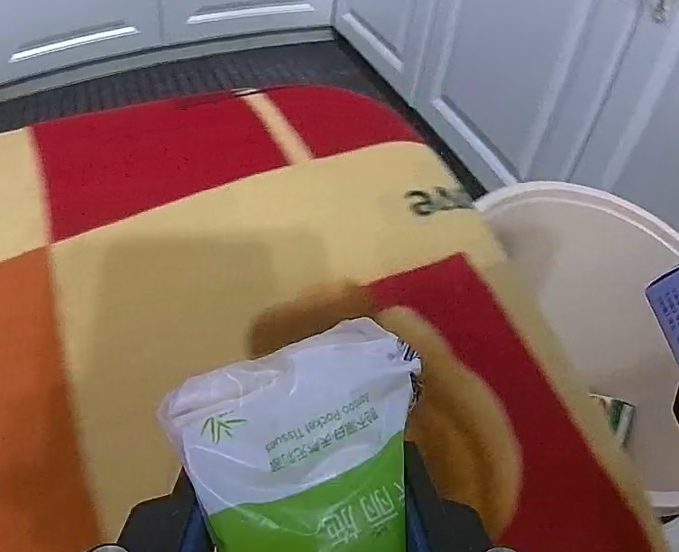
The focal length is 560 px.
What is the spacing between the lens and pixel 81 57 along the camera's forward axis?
47.44 inches

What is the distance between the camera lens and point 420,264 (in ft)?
0.810

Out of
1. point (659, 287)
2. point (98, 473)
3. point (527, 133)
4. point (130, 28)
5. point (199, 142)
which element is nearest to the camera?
point (659, 287)

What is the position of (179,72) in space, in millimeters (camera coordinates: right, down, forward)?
(-396, -524, 1308)

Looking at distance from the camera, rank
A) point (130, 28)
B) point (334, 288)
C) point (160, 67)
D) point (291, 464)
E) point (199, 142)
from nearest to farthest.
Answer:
point (291, 464)
point (334, 288)
point (199, 142)
point (130, 28)
point (160, 67)

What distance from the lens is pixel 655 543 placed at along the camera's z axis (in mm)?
171

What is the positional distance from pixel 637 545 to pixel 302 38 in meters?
1.501

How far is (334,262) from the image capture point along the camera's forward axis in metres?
0.240

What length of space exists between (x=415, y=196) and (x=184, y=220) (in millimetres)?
114

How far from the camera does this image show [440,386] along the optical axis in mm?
207

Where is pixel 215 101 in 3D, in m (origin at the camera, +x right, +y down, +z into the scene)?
(-0.072, -0.105, 0.316)

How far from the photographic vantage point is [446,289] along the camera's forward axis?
239 millimetres

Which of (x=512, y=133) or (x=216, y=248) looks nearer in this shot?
(x=216, y=248)

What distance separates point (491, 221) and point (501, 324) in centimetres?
17.7

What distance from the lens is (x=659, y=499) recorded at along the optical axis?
249mm

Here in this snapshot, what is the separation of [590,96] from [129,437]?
0.771 meters

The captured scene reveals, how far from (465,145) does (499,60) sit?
0.649 ft

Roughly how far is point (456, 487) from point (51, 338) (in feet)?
0.539

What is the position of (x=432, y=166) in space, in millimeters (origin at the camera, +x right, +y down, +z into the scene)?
(51, -60, 299)

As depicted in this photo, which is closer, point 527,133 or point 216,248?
point 216,248

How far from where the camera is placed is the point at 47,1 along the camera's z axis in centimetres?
105.9

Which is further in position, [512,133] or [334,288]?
[512,133]

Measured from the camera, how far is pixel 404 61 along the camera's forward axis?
1.176 meters
